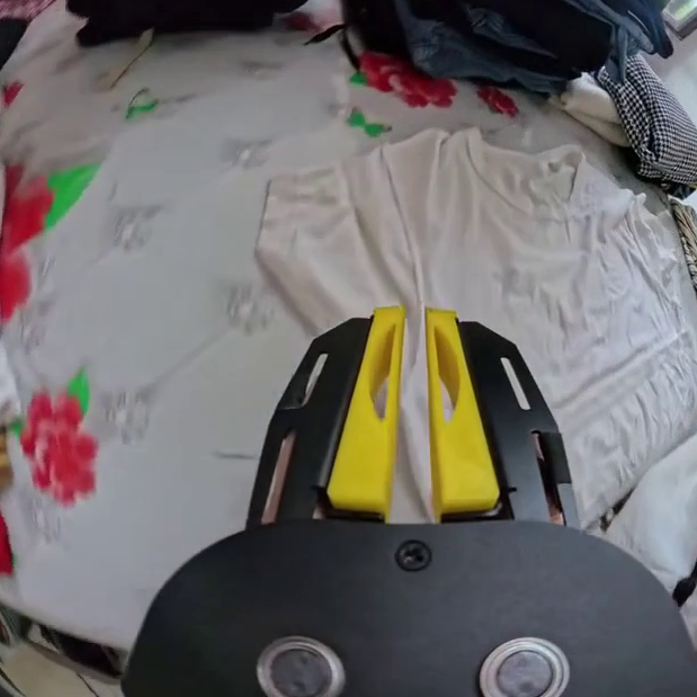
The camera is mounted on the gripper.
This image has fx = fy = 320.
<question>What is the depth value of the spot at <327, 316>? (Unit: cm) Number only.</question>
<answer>23.8</answer>
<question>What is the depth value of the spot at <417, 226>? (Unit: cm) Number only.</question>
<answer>26.9</answer>
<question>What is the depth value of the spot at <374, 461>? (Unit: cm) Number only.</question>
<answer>7.2</answer>
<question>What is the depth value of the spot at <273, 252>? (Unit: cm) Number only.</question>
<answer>23.9</answer>
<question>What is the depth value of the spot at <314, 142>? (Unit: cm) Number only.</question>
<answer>26.6</answer>
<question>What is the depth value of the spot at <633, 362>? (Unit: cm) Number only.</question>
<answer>29.6</answer>
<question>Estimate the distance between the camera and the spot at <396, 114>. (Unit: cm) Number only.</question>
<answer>29.8</answer>
